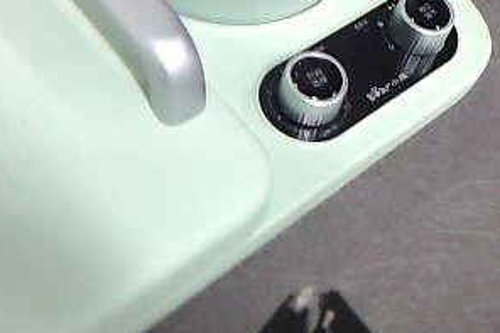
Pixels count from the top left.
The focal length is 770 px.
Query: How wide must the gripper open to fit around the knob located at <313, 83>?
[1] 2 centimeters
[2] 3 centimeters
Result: 2
